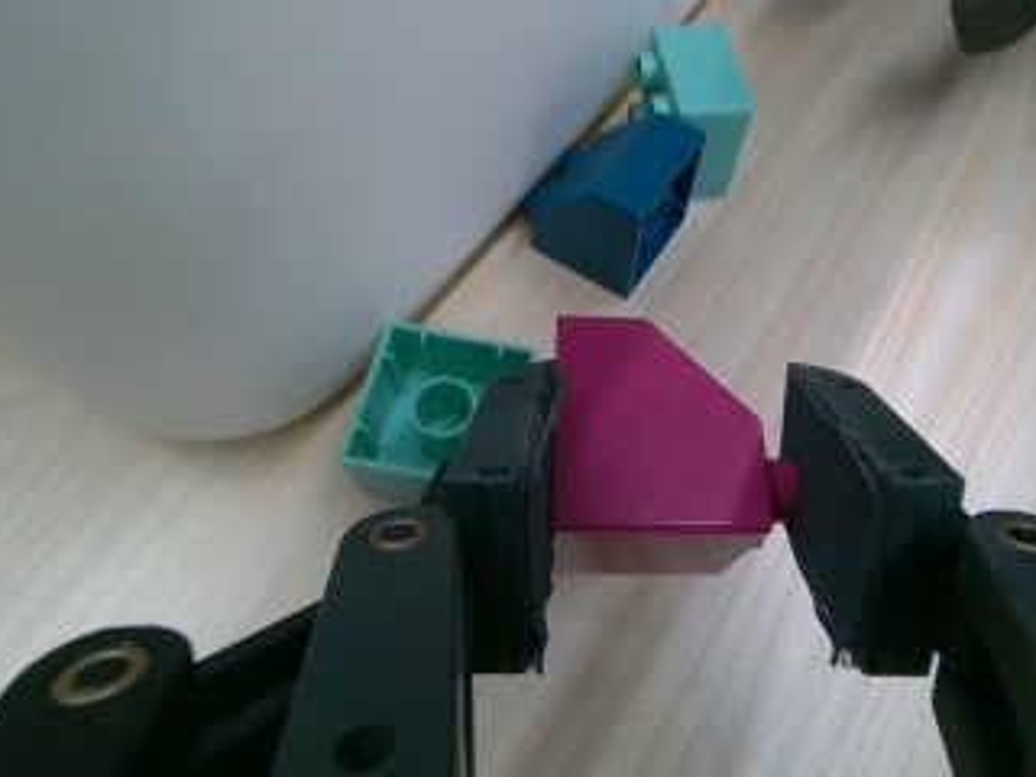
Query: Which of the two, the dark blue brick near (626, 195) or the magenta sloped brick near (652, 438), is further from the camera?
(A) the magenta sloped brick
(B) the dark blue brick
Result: B
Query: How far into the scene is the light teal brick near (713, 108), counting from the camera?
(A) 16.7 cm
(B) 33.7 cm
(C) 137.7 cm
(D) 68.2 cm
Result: A
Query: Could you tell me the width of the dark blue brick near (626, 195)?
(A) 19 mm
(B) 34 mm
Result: B
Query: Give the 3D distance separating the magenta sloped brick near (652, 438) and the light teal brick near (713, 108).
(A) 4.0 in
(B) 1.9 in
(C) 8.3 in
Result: A
